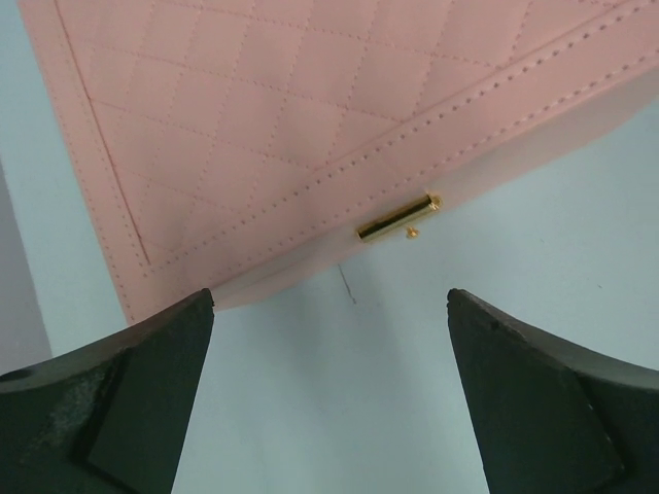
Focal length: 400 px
Prompt: How far from the camera would you say pixel (83, 105) is, in inches? Answer in JSON.
Response: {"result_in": 6.8}

Prompt: How far from the camera would you say pixel (91, 105) is, in inches? Answer in JSON.
Response: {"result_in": 6.8}

Prompt: How far from the camera would you say pixel (337, 56) is, in inches? Answer in JSON.
Response: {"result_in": 5.5}

Prompt: How far from the camera would you say pixel (346, 105) is, in inches? Answer in JSON.
Response: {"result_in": 5.4}

